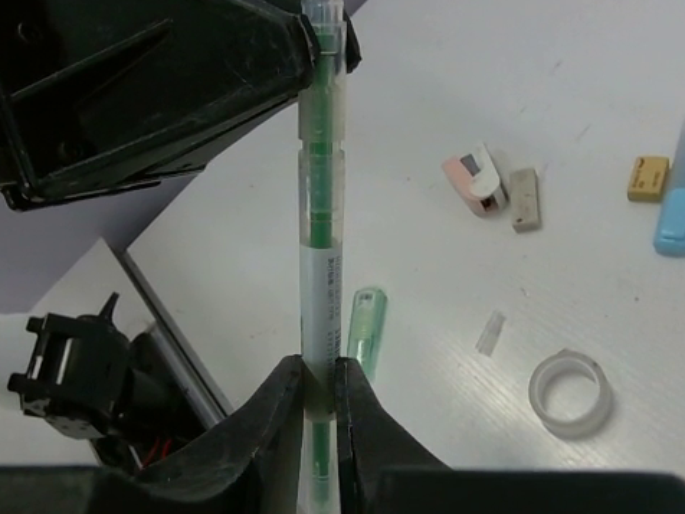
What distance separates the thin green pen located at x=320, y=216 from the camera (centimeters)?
The thin green pen located at x=320, y=216 appears at a camera distance of 12.7 cm.
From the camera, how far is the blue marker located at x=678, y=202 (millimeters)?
From the lens, the blue marker located at x=678, y=202 is about 388 mm away.
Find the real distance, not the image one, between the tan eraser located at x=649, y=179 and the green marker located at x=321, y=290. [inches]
A straight line from the tan eraser located at x=649, y=179 to the green marker located at x=321, y=290 would be 14.5 in long.
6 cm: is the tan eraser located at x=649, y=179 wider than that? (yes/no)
no
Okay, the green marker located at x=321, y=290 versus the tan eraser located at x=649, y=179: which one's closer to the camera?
In this photo, of the green marker located at x=321, y=290 and the tan eraser located at x=649, y=179, the one closer to the camera is the green marker.
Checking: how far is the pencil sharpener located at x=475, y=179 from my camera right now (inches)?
The pencil sharpener located at x=475, y=179 has a depth from the camera of 18.3 in.
